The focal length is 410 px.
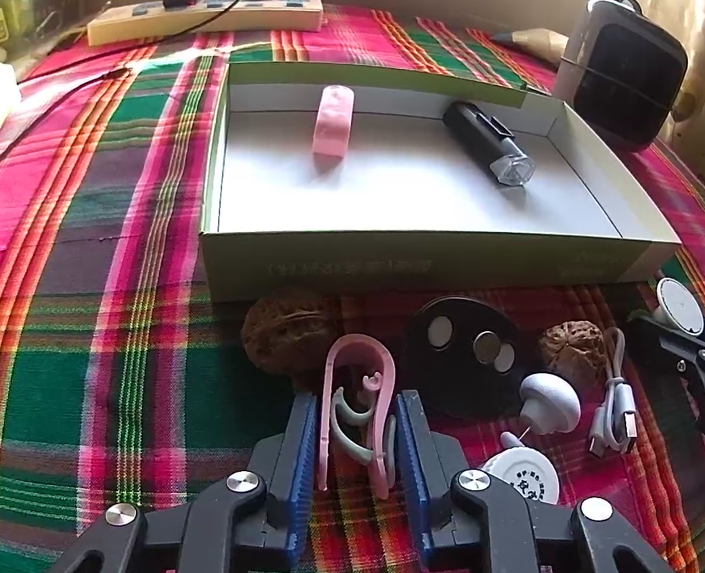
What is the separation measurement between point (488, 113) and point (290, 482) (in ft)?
0.866

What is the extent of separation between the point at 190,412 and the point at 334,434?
48mm

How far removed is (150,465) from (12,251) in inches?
5.10

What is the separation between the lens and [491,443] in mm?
128

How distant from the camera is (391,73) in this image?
0.734 feet

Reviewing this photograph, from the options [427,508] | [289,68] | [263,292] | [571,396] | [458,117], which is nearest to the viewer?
[427,508]

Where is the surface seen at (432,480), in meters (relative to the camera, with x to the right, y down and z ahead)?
(0.017, 0.040, 0.076)

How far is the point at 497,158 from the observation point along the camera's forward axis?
0.212 meters

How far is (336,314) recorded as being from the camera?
0.491 feet

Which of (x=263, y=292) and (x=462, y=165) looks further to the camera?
(x=462, y=165)

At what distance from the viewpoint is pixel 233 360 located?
134mm

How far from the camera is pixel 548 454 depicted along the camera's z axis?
0.419ft

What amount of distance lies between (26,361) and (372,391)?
131 mm

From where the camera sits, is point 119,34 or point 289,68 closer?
point 289,68

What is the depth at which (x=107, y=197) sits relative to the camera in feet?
0.564

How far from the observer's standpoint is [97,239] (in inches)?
6.13

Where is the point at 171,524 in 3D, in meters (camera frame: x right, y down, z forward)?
(-0.037, 0.048, 0.066)
